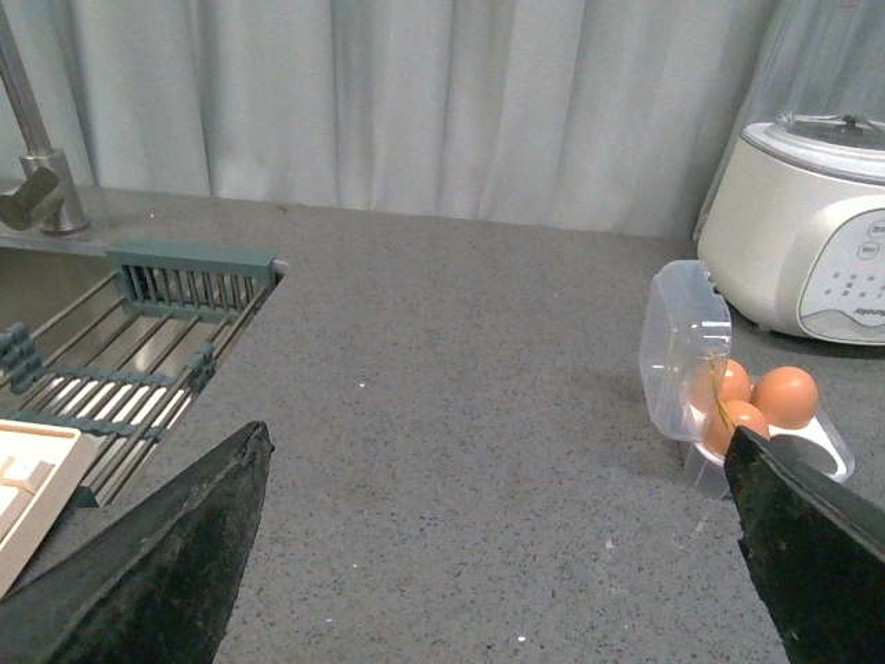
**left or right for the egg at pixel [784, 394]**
right

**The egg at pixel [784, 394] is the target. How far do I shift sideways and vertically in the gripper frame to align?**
right: 233 millimetres, then down: 160 millimetres

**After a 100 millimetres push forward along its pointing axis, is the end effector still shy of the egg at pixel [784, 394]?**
yes

